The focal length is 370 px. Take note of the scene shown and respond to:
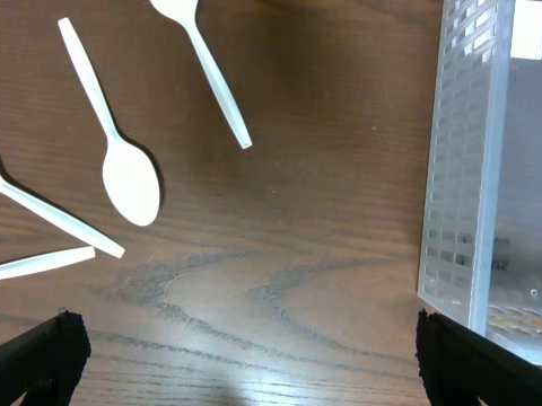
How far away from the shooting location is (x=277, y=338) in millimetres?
280

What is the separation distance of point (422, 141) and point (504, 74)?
91 millimetres

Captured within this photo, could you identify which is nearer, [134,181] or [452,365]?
[452,365]

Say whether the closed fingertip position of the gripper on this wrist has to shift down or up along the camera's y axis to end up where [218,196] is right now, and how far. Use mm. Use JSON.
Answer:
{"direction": "up", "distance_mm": 39}

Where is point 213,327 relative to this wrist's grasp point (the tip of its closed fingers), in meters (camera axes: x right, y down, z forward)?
(-0.037, 0.061, 0.181)

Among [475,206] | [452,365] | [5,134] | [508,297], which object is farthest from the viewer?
[508,297]

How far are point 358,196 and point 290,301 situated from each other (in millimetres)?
96

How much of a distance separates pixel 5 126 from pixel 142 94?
0.107 m

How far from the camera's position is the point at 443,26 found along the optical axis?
28.9 centimetres

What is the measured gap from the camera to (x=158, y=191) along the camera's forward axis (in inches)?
10.66

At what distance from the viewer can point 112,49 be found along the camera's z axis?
27.0 cm

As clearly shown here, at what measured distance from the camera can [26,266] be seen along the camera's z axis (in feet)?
0.861

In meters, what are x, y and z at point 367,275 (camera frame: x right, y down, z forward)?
(0.074, 0.056, 0.286)

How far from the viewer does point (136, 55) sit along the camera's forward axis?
0.272m

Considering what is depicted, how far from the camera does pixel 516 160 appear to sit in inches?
11.59

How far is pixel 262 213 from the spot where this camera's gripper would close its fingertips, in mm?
186

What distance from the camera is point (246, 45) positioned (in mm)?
279

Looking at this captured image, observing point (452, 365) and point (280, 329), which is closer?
point (452, 365)

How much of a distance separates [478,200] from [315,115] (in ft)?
0.420

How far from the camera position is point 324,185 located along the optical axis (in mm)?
284

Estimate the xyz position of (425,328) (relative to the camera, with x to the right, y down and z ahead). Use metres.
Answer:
(0.039, 0.032, 0.095)

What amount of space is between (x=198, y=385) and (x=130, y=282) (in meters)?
0.094

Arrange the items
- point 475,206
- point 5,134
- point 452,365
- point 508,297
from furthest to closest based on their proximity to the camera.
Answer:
point 508,297, point 5,134, point 475,206, point 452,365

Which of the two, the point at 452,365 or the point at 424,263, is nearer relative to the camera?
the point at 452,365

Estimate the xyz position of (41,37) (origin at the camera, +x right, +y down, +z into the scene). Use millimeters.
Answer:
(-174, -125, 266)

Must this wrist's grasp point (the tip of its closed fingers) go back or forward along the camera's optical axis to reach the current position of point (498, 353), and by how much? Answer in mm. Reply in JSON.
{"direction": "back", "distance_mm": 23}

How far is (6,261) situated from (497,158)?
33.3 cm
